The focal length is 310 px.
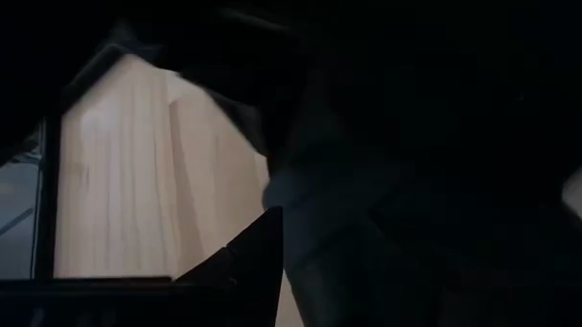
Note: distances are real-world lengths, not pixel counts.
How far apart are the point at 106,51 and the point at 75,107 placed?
0.11 m

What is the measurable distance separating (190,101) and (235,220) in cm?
13.2

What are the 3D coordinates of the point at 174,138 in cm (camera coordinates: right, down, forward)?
(-11.3, -2.4, 30.5)

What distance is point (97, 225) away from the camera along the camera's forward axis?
355 millimetres

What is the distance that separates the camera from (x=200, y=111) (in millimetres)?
291

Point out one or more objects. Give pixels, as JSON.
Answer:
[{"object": "dark slide", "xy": [417, 186]}]

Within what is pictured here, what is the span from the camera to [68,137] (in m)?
0.45

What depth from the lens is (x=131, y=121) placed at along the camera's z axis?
14.09 inches

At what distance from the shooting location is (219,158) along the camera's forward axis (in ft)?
0.86

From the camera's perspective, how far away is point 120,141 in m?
0.36

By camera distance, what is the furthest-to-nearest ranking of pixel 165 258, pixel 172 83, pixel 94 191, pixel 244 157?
pixel 94 191
pixel 172 83
pixel 165 258
pixel 244 157

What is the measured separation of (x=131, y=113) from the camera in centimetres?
36.1

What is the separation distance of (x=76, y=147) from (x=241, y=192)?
1.050 feet

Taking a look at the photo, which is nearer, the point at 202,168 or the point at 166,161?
the point at 202,168

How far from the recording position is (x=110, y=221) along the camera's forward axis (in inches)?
13.41

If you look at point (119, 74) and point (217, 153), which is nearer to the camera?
point (217, 153)

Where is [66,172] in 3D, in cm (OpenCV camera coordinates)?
(-31.0, 1.2, 43.0)
